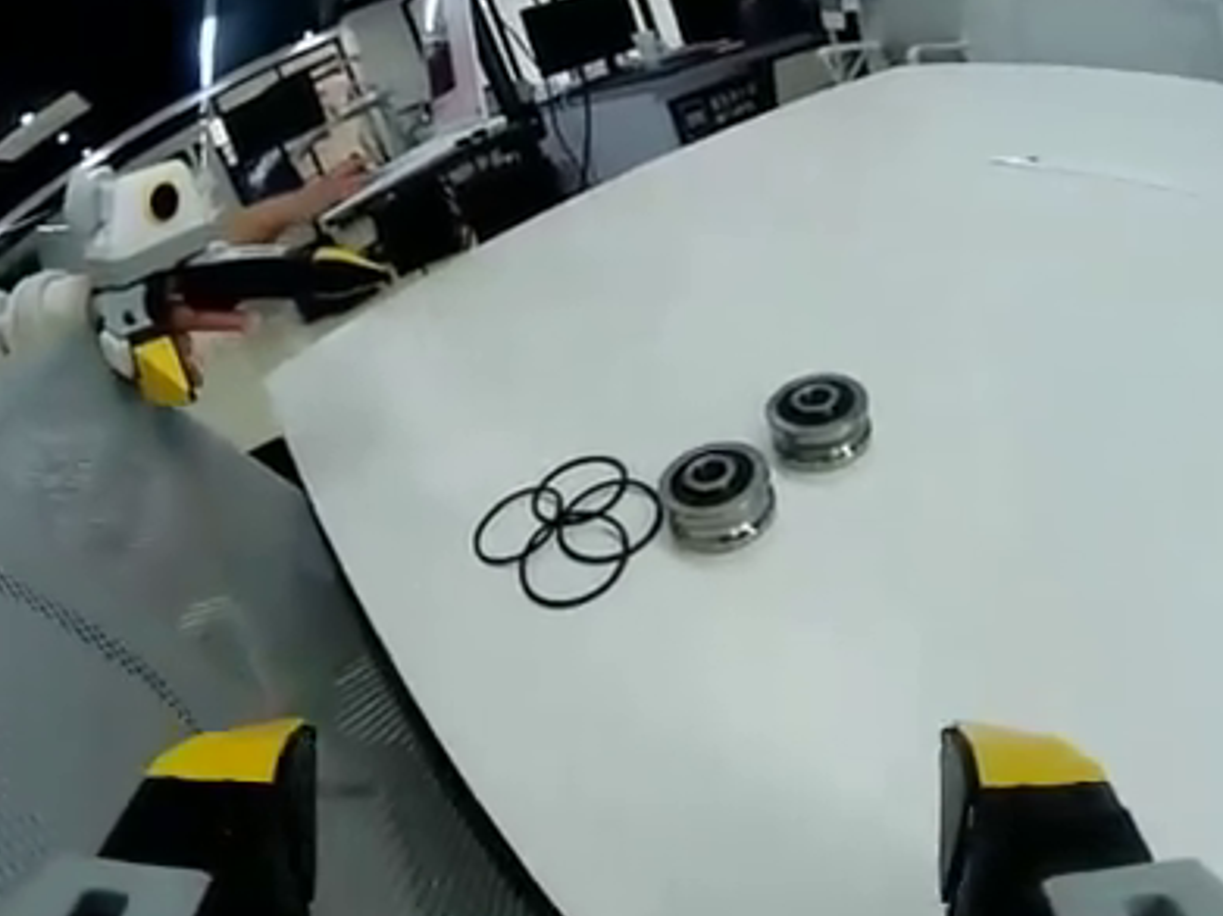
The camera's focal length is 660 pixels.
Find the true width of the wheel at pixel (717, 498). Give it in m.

roughly 0.037m

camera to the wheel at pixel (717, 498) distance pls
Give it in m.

roughly 0.222m

